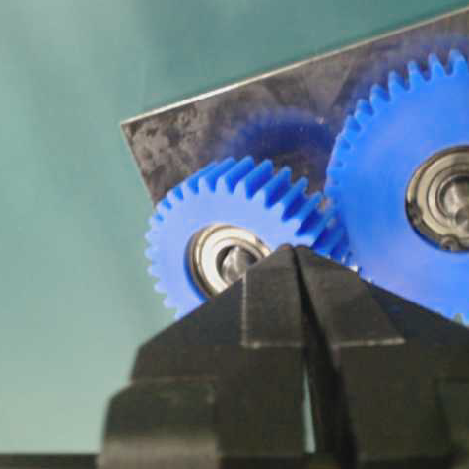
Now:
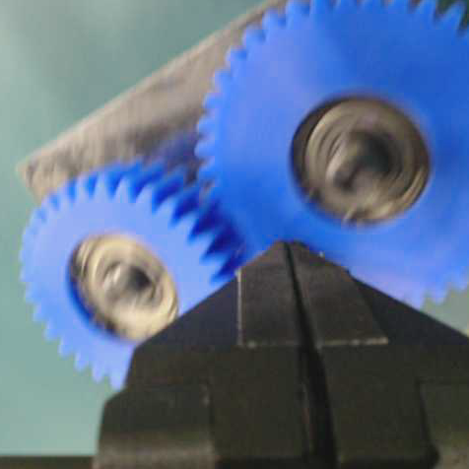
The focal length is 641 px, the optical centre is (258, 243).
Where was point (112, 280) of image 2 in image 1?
[230, 262]
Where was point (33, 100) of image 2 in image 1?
[139, 58]
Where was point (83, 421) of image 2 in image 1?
[108, 352]
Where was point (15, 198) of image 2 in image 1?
[95, 143]
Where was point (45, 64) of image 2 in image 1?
[159, 29]
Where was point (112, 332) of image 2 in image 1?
hidden
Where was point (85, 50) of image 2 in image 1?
[201, 25]
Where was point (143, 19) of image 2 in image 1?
[266, 11]
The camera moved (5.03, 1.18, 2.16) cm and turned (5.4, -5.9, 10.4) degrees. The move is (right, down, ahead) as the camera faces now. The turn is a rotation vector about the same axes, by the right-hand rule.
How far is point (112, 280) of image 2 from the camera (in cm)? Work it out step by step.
Match in image 1: (230, 262)
Lens distortion: small
Corrected for the turn = (230, 262) rotated by (-5.4, 5.9, -10.4) degrees = (305, 321)
Parallax in x = 305 - 112 = 193 px
Pixels from centre = 305 - 258 = 47 px
Depth = (focal length * move right - pixels from centre * move ahead) / parallax = (641 * 5.03 - 47 * 2.16) / 193 = (3224.23 - 101.52) / 193 = 3122.71 / 193 = 16.2 cm
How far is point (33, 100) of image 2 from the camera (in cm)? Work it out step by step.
Match in image 1: (139, 58)
Lens distortion: small
Corrected for the turn = (139, 58) rotated by (-5.4, 5.9, -10.4) degrees = (183, 142)
Parallax in x = 183 - 33 = 150 px
Pixels from centre = 183 - 258 = -75 px
Depth = (focal length * move right - pixels from centre * move ahead) / parallax = (641 * 5.03 - (-75) * 2.16) / 150 = (3224.23 - (-162)) / 150 = 3386.23 / 150 = 22.6 cm
